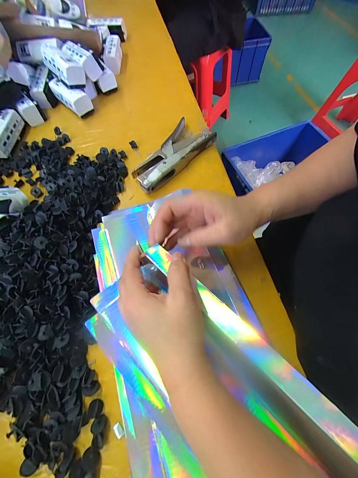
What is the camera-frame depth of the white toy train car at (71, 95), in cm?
45.3
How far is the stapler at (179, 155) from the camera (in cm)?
38.1
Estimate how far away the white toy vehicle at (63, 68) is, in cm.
43.5
